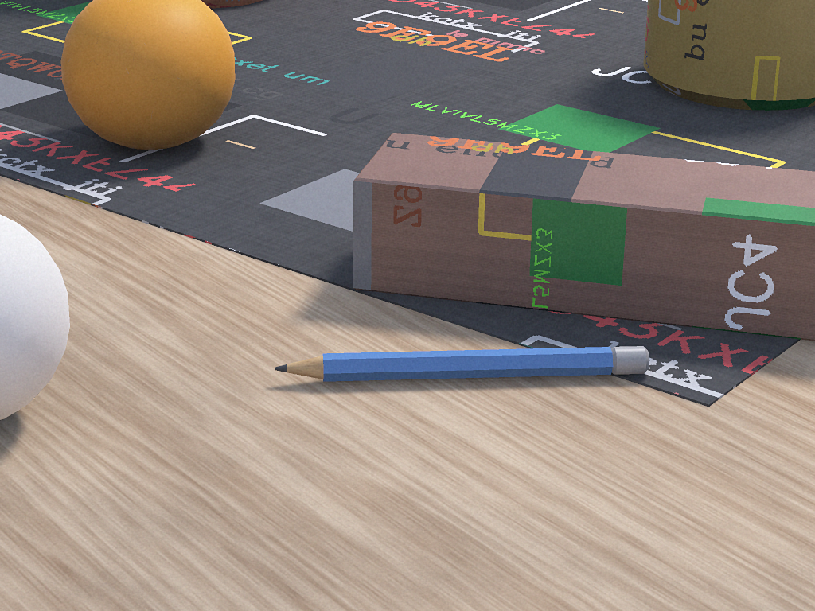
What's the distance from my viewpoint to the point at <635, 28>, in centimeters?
82.2
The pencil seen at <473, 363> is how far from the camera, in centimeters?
47.6
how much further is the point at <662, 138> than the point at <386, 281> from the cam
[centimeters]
14.3
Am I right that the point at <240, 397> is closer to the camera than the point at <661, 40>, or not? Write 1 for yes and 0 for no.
1
